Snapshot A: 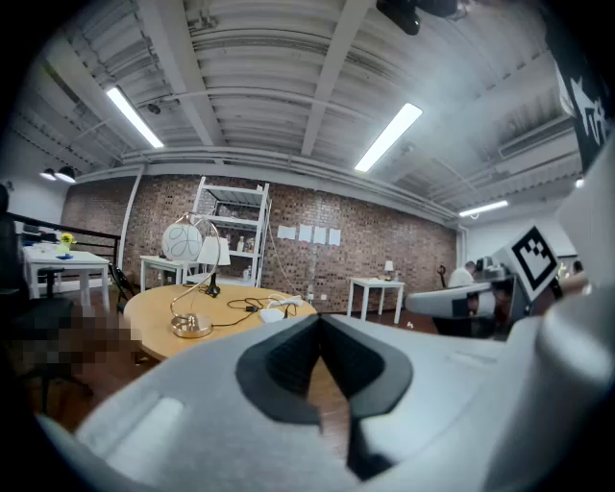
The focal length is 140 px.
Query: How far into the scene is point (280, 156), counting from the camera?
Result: It's roughly 1.85 m from the lens.
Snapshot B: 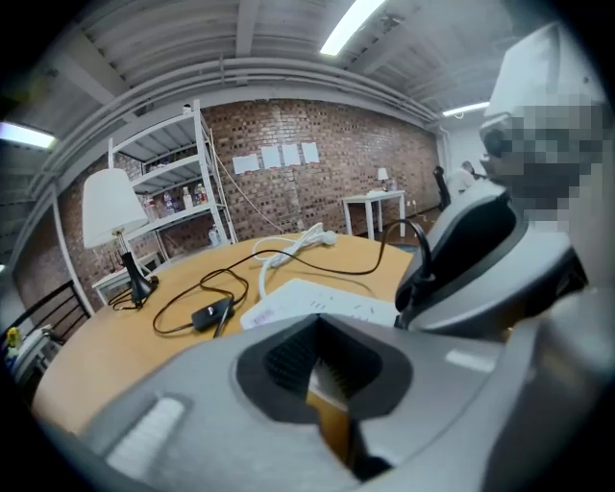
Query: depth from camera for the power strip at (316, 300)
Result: The depth is 0.14 m.
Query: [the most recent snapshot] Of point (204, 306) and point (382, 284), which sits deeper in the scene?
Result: Point (204, 306) is further away.
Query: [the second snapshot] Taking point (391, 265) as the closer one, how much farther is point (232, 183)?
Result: 1.21 m.
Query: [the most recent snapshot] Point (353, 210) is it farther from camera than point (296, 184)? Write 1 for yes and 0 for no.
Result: 1
